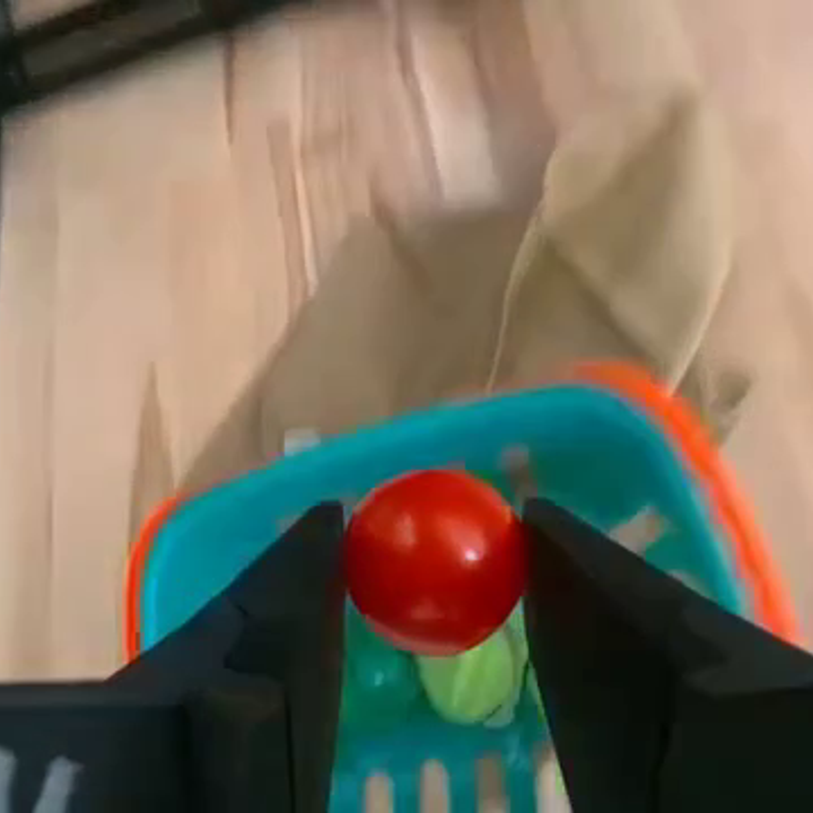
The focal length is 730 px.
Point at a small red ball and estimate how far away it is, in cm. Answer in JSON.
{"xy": [434, 556], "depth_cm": 9.2}
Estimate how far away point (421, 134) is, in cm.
43.6
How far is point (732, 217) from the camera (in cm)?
36.4
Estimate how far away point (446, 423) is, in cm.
27.0
